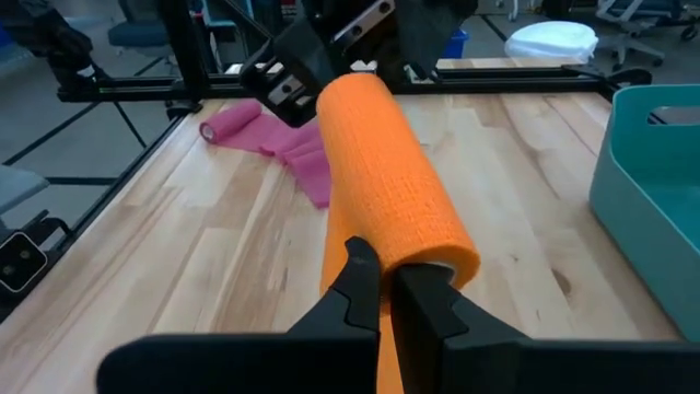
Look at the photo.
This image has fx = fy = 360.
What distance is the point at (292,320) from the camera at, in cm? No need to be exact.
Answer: 30 cm from the camera.
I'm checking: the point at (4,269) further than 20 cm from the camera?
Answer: Yes.
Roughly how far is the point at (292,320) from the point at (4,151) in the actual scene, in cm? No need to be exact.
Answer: They're about 281 cm apart.
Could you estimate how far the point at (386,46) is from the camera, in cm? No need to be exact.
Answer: Maybe 23 cm.
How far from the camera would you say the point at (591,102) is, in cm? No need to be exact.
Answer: Roughly 58 cm.
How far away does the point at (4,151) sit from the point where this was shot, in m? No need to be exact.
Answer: About 2.16 m.
